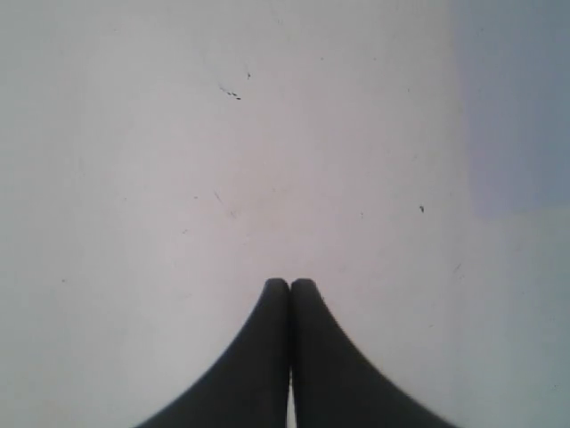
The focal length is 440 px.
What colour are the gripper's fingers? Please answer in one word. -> Black
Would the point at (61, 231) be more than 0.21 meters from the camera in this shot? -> yes
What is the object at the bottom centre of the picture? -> It appears to be the robot's or hand-held device's gripper, with its two fingers together.
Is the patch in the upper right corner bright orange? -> No, it is pale bluish-lavender.
